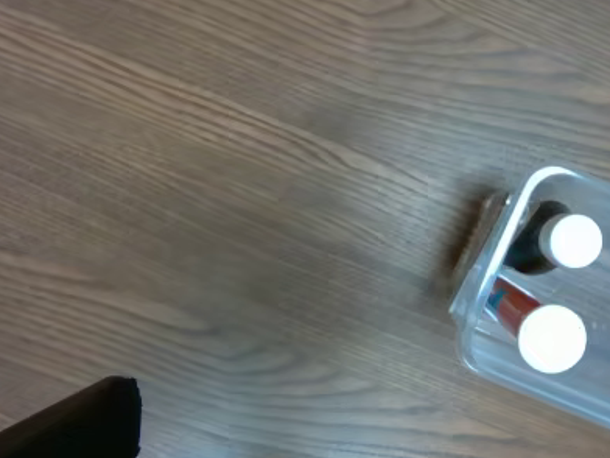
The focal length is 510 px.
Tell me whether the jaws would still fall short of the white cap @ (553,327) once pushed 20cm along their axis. nope
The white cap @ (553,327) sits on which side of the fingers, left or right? right
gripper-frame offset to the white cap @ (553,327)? right: 8.7cm, then down: 8.4cm, then forward: 13.5cm
